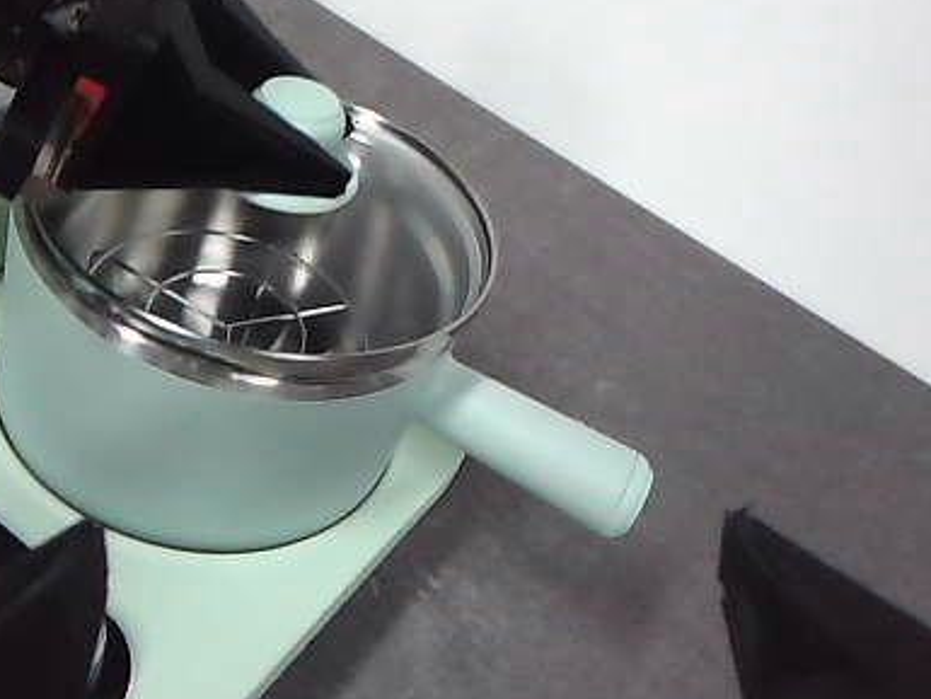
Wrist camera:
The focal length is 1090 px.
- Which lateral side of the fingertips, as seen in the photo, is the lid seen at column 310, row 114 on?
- left
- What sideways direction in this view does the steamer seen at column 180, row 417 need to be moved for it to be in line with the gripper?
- right
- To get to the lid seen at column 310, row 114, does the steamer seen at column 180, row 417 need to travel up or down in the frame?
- up
